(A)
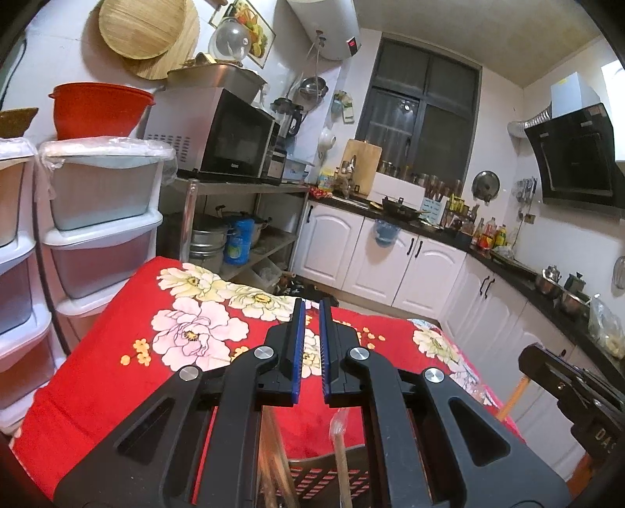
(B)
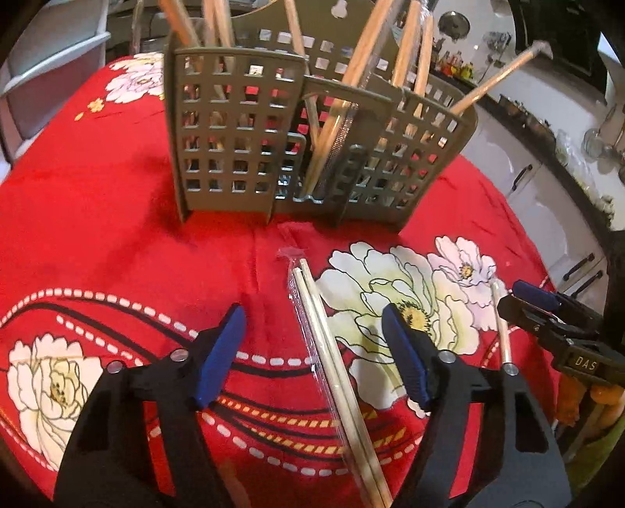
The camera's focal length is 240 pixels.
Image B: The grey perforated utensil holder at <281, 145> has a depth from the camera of 12 cm.
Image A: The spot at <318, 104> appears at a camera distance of 174 cm.
